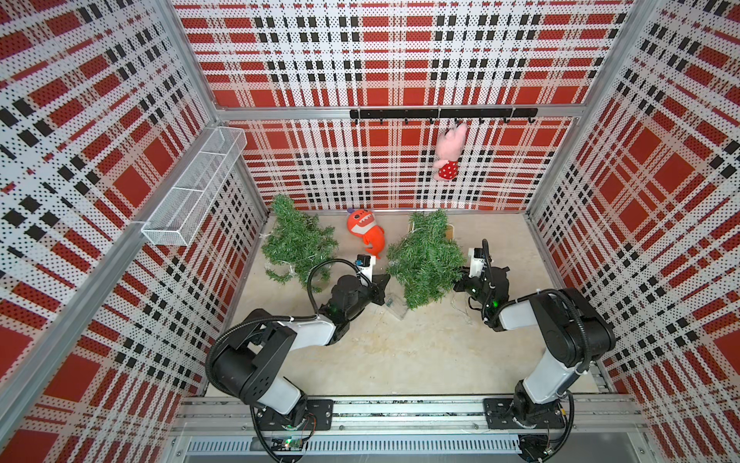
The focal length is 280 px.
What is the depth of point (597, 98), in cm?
86.4
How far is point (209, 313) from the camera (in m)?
0.895
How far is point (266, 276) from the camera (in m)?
0.855
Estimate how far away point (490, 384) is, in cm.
80.2
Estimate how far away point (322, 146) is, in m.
1.039
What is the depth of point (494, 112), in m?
0.905
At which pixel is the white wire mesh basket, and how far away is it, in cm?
(222, 148), 90.0 cm
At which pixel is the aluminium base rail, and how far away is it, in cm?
(602, 432), 75.8 cm
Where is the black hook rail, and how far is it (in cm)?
(505, 113), 90.0 cm
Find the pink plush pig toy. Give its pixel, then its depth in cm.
(448, 151), 95.3 cm
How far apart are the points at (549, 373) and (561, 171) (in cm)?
80.0
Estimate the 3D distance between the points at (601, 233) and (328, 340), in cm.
87.4
